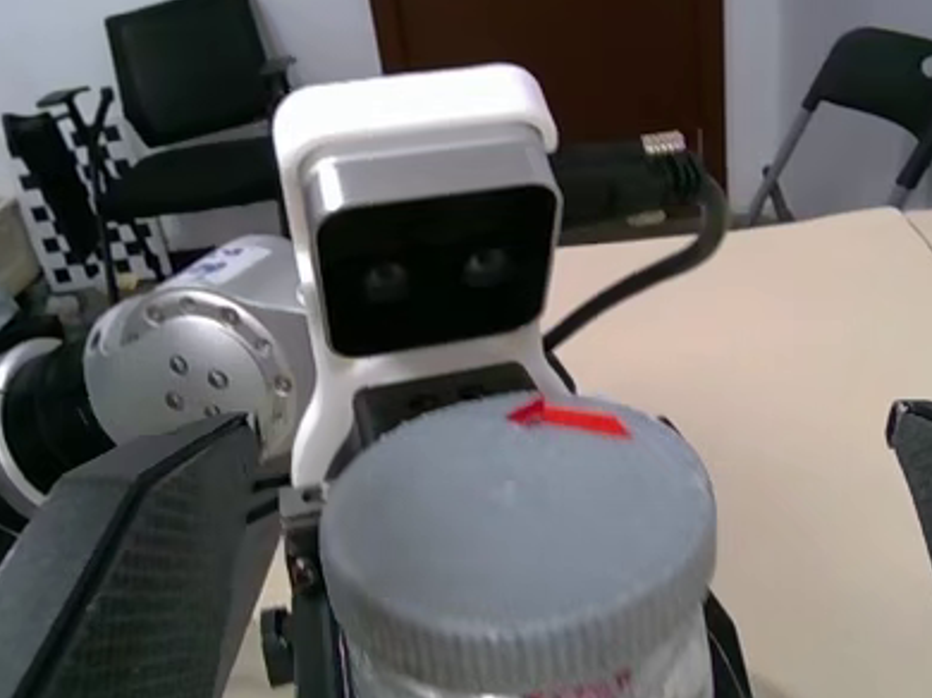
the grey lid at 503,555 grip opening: 45 millimetres
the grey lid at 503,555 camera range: 99 millimetres
